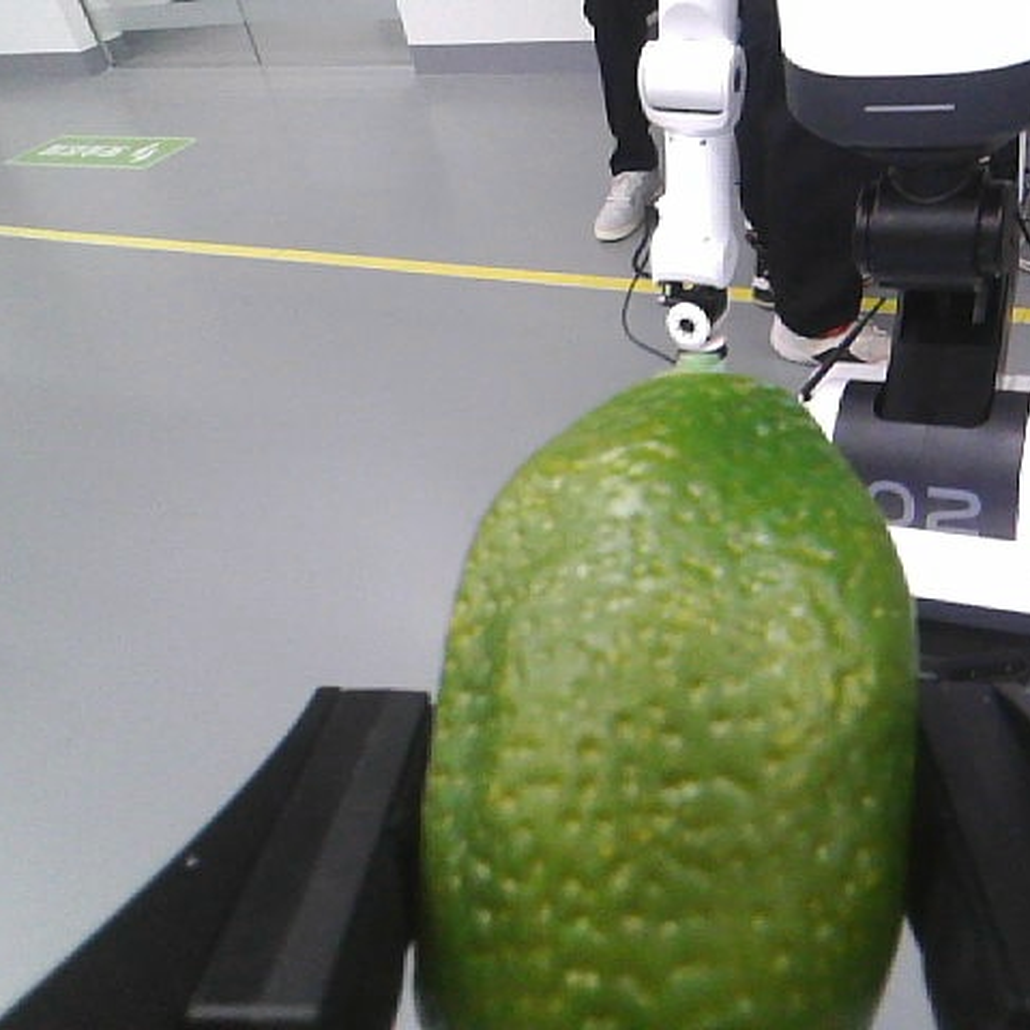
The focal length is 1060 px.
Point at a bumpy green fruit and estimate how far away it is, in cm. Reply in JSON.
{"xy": [668, 803], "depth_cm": 9.8}
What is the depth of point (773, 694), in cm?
10.1
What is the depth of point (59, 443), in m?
2.356
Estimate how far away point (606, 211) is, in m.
2.774
